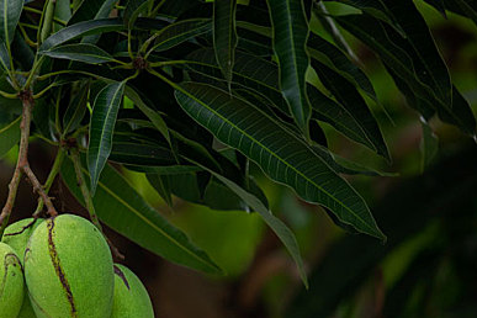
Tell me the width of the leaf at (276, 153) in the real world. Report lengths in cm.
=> I'd put it at 3.7 cm.
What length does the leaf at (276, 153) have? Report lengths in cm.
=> Around 19.7 cm, longest side.
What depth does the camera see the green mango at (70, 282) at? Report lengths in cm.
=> It's about 96.6 cm away.
